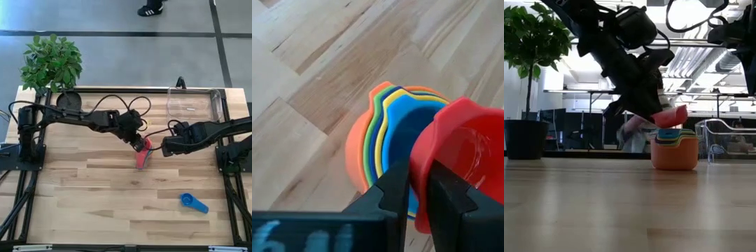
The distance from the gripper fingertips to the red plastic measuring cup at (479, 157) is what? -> 41 mm
